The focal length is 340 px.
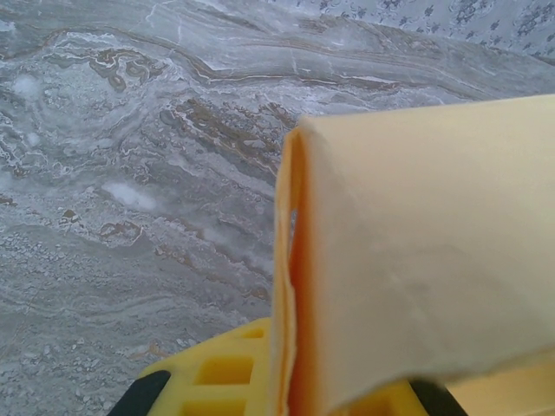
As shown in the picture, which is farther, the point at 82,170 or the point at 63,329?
the point at 82,170

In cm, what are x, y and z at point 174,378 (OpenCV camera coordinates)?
(-1.9, 3.1, 6.1)

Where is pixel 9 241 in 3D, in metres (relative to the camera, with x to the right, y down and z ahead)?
(-0.142, 0.017, 0.176)

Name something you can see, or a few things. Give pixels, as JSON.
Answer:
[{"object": "paper box", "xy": [416, 261]}]

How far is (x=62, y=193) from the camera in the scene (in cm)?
19.7

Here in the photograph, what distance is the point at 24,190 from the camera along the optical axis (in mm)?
192

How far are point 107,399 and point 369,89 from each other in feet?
1.053

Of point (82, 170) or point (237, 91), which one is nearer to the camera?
point (82, 170)

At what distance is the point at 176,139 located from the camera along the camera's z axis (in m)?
0.240

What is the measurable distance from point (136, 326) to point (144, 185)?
8.7 centimetres

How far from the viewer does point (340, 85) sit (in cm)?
32.6

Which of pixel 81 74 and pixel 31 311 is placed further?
pixel 81 74

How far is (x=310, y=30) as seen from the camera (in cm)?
36.3

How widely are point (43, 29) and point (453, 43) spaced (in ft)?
1.492

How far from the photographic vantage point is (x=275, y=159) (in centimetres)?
25.5

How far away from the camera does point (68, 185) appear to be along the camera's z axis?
0.200 metres

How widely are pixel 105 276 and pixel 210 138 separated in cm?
11.9

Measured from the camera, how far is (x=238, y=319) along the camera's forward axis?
187 mm
